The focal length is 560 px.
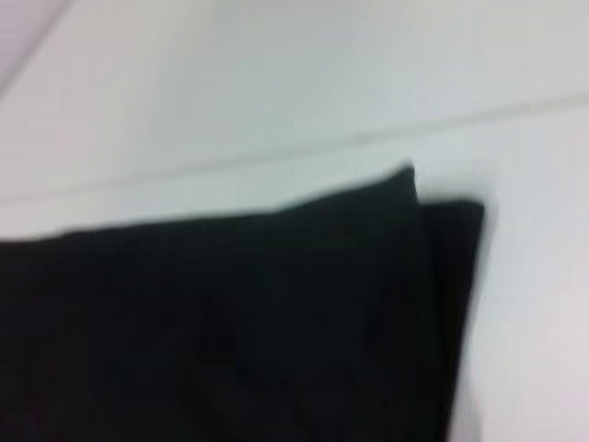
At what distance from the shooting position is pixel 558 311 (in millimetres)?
268

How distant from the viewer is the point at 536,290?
0.920 ft

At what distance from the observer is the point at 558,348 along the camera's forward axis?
0.844 feet

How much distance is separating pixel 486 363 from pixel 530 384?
0.073 feet

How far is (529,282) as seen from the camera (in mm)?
285

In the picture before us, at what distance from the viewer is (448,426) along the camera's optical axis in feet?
0.85

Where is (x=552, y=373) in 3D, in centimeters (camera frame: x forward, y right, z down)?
(25.2, 11.3, 6.7)

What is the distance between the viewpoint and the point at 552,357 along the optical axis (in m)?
0.26

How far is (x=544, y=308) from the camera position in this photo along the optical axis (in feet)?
0.90

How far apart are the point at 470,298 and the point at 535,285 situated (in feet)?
0.10

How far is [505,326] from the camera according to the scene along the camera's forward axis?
27.6 cm

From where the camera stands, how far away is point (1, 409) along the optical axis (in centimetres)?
41.6

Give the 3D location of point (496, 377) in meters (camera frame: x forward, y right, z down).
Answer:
(0.262, 0.091, 0.072)

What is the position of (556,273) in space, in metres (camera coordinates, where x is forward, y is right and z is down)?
(0.281, 0.128, 0.025)
